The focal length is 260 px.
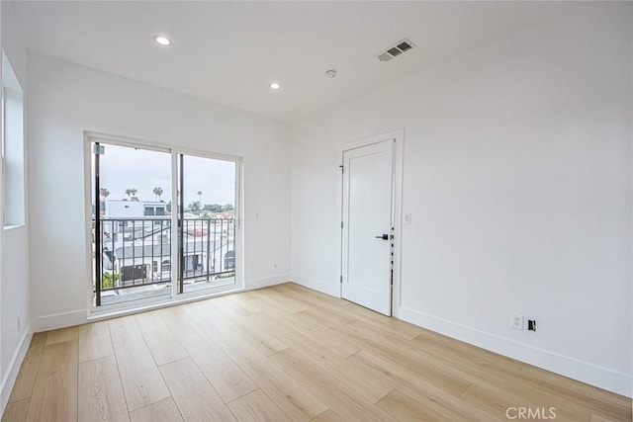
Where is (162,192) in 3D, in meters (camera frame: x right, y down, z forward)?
(-2.02, -0.25, 3.42)

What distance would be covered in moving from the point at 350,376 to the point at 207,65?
3.25 m

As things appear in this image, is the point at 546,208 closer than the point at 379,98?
Yes

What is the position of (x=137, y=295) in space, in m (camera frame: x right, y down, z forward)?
(-2.31, 1.09, 3.37)

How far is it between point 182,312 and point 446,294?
3.04m

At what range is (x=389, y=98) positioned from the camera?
3.16 metres

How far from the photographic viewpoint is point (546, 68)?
2092 millimetres

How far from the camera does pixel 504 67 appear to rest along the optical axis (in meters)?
2.29

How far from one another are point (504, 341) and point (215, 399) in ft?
7.82

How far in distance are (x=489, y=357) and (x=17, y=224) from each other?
4307mm

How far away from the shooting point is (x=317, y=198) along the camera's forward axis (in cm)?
415

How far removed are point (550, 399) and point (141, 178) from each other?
4.41 m

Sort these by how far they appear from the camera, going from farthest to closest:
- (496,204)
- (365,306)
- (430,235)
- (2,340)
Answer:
(365,306) > (430,235) > (496,204) > (2,340)

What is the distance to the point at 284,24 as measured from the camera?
2.16 meters

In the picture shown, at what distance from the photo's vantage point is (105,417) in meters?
1.57

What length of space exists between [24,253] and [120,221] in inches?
35.1

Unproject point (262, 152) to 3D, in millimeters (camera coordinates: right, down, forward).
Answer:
(-883, -956, 4273)

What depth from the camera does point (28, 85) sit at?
2537 millimetres

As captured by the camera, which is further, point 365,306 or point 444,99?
point 365,306

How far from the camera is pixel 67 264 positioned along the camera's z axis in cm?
275

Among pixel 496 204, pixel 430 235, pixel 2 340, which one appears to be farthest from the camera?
pixel 430 235

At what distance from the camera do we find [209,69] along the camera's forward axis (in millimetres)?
2863
